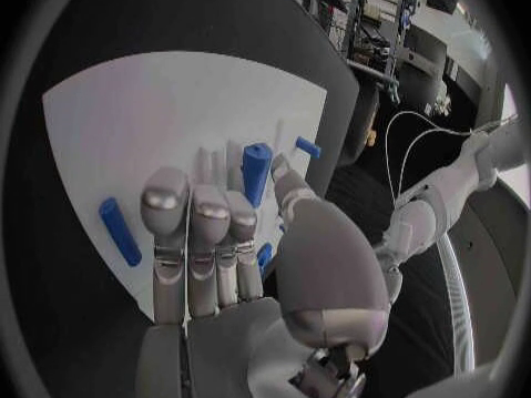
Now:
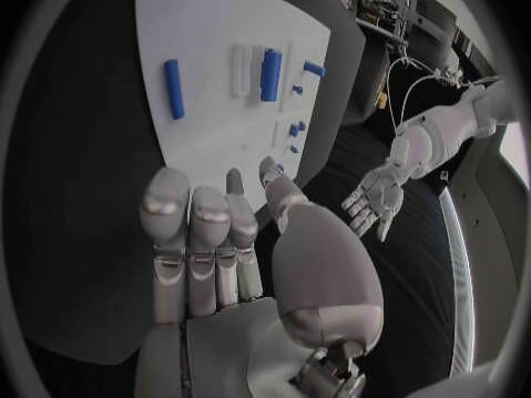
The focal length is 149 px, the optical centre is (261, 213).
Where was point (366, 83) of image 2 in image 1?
[357, 125]
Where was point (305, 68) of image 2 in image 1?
[296, 145]
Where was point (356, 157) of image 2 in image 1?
[347, 198]
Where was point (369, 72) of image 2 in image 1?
[360, 114]
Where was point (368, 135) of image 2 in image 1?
[358, 173]
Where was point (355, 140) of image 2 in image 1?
[346, 179]
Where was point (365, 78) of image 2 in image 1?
[355, 120]
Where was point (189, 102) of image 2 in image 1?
[146, 237]
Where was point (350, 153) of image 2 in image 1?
[342, 194]
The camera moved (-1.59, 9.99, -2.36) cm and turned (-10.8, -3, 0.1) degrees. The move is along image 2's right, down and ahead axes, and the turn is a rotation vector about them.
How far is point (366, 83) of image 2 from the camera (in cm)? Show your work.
Same point in image 1: (357, 125)
Lens distortion: too large to triangulate
Estimated depth ≈ 96.4 cm
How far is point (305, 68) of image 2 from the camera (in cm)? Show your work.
Same point in image 1: (296, 145)
Lens distortion: too large to triangulate
Estimated depth ≈ 23.2 cm
